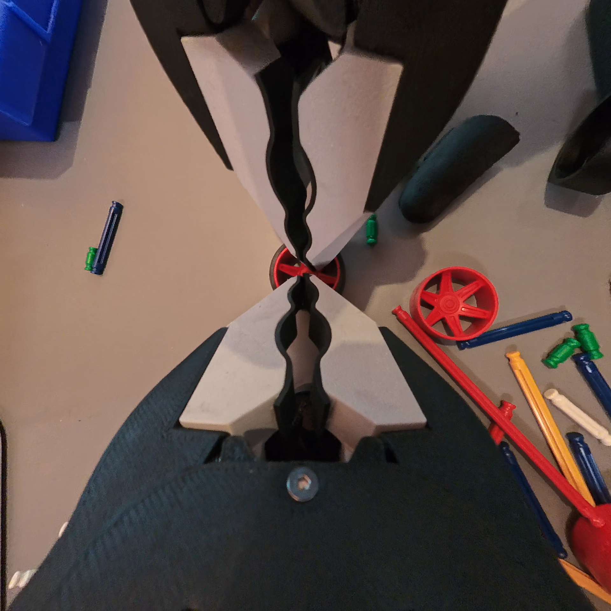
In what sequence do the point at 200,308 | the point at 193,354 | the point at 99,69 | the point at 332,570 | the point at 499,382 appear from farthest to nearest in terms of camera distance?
1. the point at 99,69
2. the point at 200,308
3. the point at 499,382
4. the point at 193,354
5. the point at 332,570

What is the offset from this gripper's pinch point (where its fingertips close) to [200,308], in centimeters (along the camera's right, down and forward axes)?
(-7.1, 1.8, 2.2)

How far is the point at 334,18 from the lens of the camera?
2.06 inches

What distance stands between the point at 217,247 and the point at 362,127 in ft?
0.43

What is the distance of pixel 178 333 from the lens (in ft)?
0.57

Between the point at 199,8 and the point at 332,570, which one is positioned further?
the point at 199,8

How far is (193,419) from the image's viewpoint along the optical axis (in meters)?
0.06

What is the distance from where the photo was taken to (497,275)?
14.3 cm

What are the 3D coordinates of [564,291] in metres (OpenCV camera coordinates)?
(0.138, -0.007, 0.137)

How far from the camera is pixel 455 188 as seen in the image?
5.23 inches

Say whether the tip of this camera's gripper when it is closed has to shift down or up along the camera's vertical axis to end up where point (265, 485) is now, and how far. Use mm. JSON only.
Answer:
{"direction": "down", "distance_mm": 50}

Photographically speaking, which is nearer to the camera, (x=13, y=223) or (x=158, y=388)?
(x=158, y=388)

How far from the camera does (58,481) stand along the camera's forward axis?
0.18 metres

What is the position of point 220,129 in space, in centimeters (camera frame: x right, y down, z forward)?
(-3.0, -6.1, 9.0)

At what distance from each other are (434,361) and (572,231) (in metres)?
0.10

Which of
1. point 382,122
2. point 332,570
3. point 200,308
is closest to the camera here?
point 332,570

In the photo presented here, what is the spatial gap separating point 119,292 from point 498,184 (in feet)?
0.84

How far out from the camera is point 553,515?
5.13 inches

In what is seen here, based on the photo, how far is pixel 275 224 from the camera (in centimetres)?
11.8

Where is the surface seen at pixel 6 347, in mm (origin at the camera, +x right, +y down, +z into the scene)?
(-233, 33, 199)

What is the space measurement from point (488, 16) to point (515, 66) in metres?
0.17

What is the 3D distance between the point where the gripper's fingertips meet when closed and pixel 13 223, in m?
0.25

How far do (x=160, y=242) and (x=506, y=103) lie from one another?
0.768ft

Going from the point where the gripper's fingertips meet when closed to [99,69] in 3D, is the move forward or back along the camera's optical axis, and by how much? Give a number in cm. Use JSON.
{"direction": "forward", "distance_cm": 5.2}

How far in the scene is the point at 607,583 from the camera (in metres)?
0.11

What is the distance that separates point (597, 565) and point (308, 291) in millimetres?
175

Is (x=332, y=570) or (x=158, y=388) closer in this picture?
(x=332, y=570)
